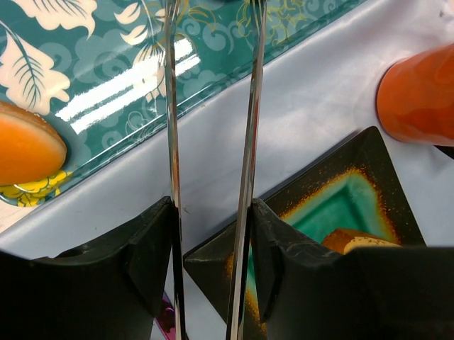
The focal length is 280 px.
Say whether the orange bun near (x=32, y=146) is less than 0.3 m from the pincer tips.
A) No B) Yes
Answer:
B
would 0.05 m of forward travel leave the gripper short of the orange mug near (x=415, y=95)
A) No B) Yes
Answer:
B
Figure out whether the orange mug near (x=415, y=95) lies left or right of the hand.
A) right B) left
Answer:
A
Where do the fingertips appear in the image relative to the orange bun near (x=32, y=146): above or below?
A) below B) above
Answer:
A
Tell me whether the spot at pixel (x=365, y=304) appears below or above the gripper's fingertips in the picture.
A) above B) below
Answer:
B
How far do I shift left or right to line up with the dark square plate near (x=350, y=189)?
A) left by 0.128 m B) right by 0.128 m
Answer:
B
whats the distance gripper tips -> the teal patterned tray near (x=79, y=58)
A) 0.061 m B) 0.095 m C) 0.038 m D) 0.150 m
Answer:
D
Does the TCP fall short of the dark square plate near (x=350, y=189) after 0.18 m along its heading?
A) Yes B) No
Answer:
B
